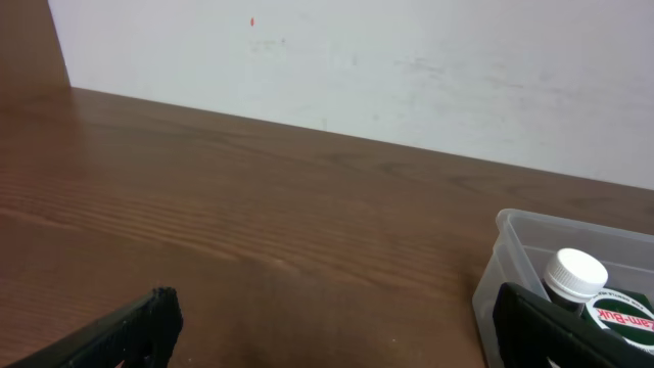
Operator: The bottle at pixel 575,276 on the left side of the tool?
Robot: no
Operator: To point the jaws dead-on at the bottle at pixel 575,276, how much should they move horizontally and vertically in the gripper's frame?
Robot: The sideways and vertical offset from the gripper's axis to the bottle at pixel 575,276 is 15.0cm right and 6.5cm down.
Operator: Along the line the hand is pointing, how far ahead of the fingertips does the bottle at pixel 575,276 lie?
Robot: For the fingertips to be even with the bottle at pixel 575,276, the arm must advance 8.4cm.
